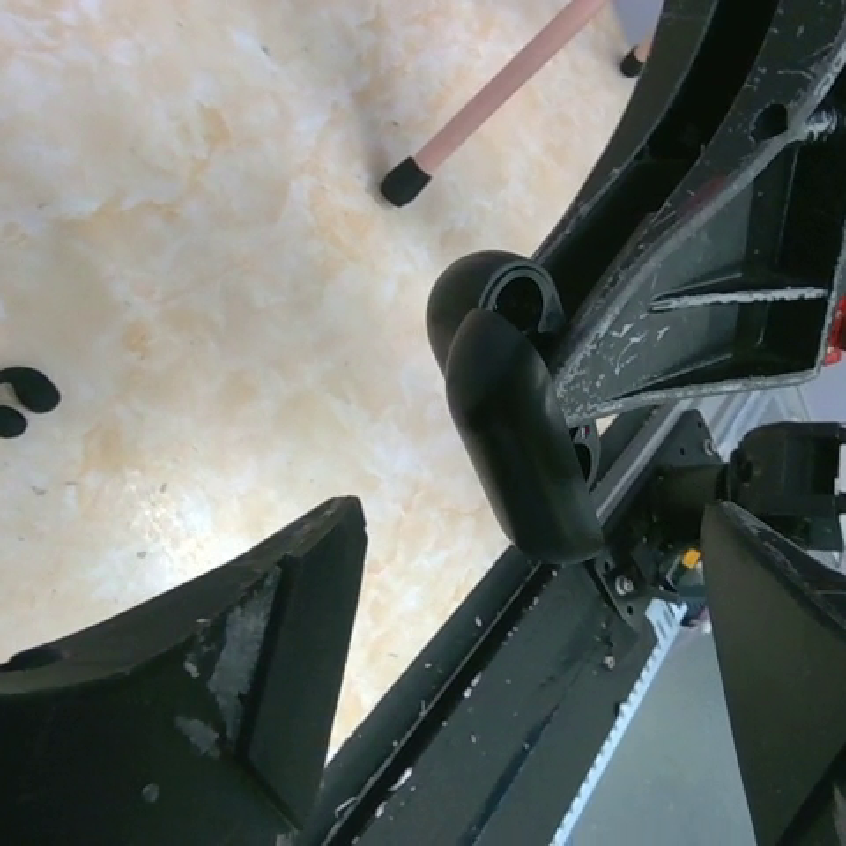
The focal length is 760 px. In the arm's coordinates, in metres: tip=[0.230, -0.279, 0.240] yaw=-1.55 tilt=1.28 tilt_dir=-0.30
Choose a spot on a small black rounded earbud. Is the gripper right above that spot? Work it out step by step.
Small black rounded earbud: at (34, 388)
Going straight down, the gripper lands at: (527, 521)
Error right in the picture ≈ -0.039 m
Error up in the picture ≈ 0.066 m
Picture right, in the arm's axes = (cos(yaw), sin(yaw)) = (cos(-1.55), sin(-1.55)) = (0.021, -1.000)
Picture up, in the arm's axes = (-sin(yaw), cos(yaw)) = (1.000, 0.021)
Move = error right × picture right + error up × picture up = -0.039 × (0.021, -1.000) + 0.066 × (1.000, 0.021) = (0.065, 0.040) m
Goal = tip + move = (0.230, -0.279) + (0.065, 0.040) = (0.295, -0.239) m
Length of the move = √(0.065² + 0.040²) = 0.076 m
Lined up (within 0.02 m)? 0.076 ≥ 0.02, so no
